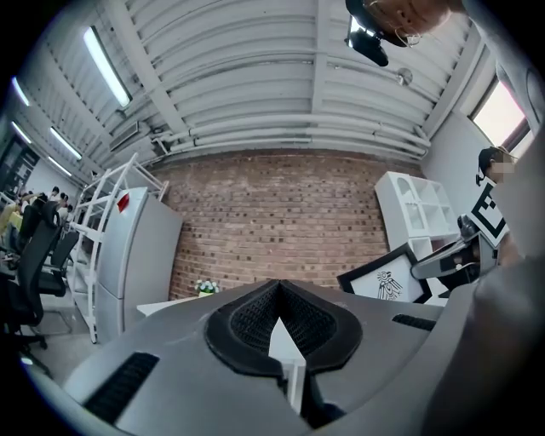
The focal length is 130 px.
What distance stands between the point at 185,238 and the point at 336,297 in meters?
1.506

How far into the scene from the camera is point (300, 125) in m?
1.343

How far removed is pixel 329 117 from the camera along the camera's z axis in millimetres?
1109

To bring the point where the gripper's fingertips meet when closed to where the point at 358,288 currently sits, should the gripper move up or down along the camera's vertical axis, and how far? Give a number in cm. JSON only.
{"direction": "down", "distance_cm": 5.8}

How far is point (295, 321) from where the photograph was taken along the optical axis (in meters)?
0.081

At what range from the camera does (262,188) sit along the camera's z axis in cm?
133.9

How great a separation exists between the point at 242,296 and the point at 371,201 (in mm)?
1554

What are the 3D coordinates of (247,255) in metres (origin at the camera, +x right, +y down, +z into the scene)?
(-0.255, 0.336, 1.092)

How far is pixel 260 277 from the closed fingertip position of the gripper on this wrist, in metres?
1.024

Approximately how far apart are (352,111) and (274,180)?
1.358 m

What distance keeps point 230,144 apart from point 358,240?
5.848 ft

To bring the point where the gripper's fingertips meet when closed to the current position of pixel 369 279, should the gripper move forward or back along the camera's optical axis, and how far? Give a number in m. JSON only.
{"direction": "forward", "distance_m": 0.059}

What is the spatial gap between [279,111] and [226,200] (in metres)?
1.298

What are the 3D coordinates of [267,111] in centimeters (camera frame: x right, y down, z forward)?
(-11.1, -135.3, 137.5)

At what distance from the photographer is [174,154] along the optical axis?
5.728ft

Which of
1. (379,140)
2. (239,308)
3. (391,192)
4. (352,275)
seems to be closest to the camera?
(239,308)

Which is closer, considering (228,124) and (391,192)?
(391,192)

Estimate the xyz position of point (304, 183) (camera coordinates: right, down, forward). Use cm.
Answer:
(29.7, -36.5, 133.0)

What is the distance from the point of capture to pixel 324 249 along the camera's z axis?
1.069m

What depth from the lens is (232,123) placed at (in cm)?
120.3

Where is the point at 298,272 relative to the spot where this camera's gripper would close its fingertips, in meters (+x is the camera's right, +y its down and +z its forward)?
(0.174, 0.398, 0.906)

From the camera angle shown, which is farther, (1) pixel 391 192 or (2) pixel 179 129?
(2) pixel 179 129

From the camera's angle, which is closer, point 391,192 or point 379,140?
point 391,192

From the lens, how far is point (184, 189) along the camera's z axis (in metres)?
1.431

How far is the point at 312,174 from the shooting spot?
1370mm

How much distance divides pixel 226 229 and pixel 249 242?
26.1 centimetres

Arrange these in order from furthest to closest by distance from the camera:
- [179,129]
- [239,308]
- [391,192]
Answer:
[179,129], [391,192], [239,308]
